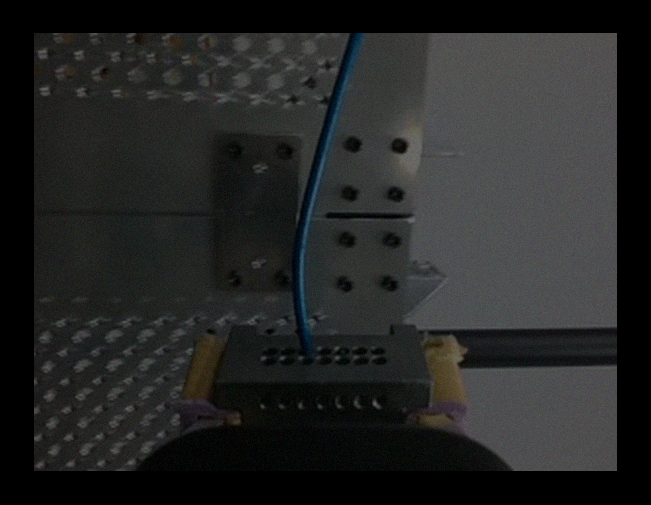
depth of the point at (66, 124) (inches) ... 13.7
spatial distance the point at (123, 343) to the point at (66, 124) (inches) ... 5.5
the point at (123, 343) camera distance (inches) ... 15.1
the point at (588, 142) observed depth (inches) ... 17.0
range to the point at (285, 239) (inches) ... 14.8
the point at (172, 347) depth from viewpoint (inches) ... 15.3
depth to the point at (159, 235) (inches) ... 14.6
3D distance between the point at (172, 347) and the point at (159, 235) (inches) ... 3.0
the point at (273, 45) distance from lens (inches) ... 14.0
